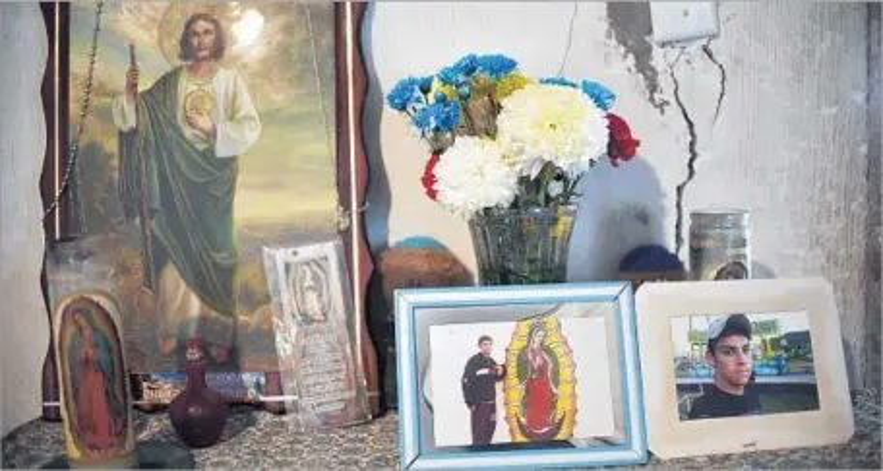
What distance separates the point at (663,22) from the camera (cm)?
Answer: approximately 134.4 centimeters
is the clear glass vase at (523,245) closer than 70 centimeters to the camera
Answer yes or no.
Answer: no
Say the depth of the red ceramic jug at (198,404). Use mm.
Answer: approximately 1201 millimeters
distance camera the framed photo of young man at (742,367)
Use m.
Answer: approximately 1.190 meters
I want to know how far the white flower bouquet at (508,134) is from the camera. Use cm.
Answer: approximately 114.2 centimeters
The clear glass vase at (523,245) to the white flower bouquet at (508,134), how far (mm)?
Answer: approximately 115 millimeters
